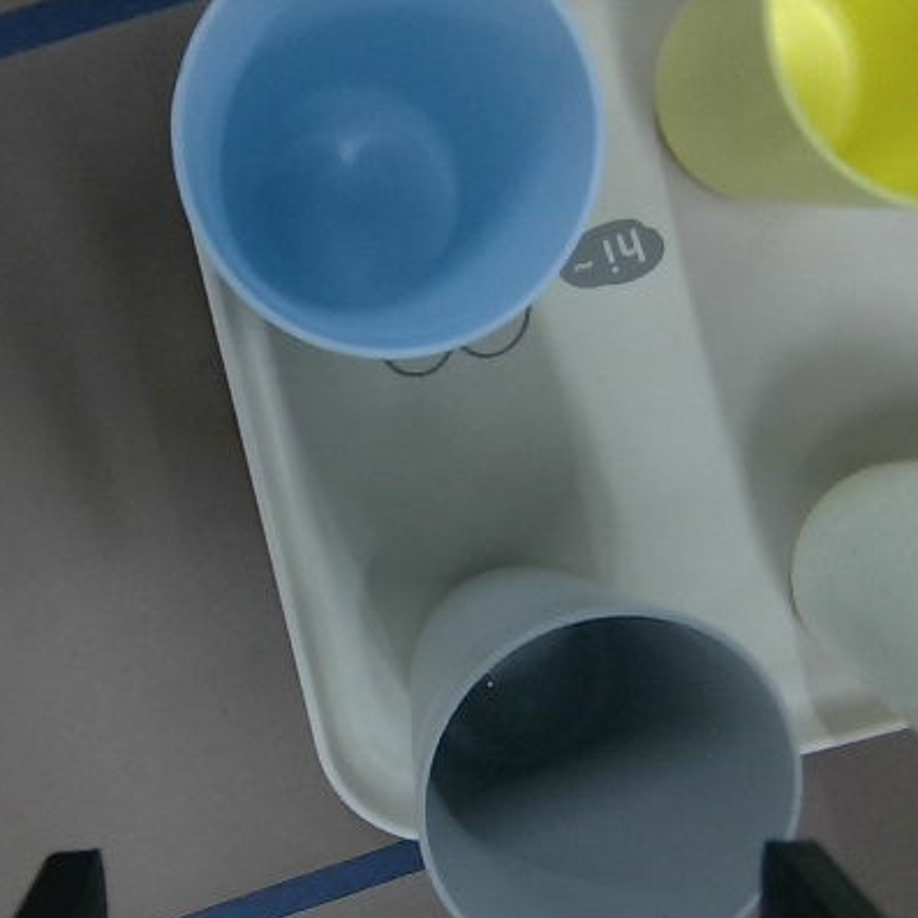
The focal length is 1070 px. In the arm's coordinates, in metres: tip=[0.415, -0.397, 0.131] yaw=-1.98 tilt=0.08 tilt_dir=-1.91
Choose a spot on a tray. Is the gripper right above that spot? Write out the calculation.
Tray: at (724, 354)
Spot straight below the gripper: (356, 650)
Gap right in the picture ≈ 0.100 m
Gap up in the picture ≈ 0.077 m
Picture right, in the arm's axes = (cos(yaw), sin(yaw)) = (cos(-1.98), sin(-1.98)) = (-0.398, -0.917)
Picture up, in the arm's axes = (-sin(yaw), cos(yaw)) = (0.917, -0.398)
Move = gap right × picture right + gap up × picture up = 0.100 × (-0.398, -0.917) + 0.077 × (0.917, -0.398) = (0.031, -0.122) m
Target = tip + move = (0.415, -0.397) + (0.031, -0.122) = (0.446, -0.519) m
Distance to move = √(0.031² + (-0.122)²) = 0.126 m
Lined up (within 0.02 m)? 0.126 ≥ 0.02, so no
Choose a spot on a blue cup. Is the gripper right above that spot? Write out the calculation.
Blue cup: at (387, 105)
Spot straight below the gripper: (356, 650)
Gap right in the picture ≈ 0.008 m
Gap up in the picture ≈ 0.137 m
Picture right, in the arm's axes = (cos(yaw), sin(yaw)) = (cos(-1.98), sin(-1.98)) = (-0.398, -0.917)
Picture up, in the arm's axes = (-sin(yaw), cos(yaw)) = (0.917, -0.398)
Move = gap right × picture right + gap up × picture up = 0.008 × (-0.398, -0.917) + 0.137 × (0.917, -0.398) = (0.122, -0.062) m
Target = tip + move = (0.415, -0.397) + (0.122, -0.062) = (0.537, -0.459) m
Distance to move = √(0.122² + (-0.062)²) = 0.137 m
Lined up (within 0.02 m)? 0.137 ≥ 0.02, so no
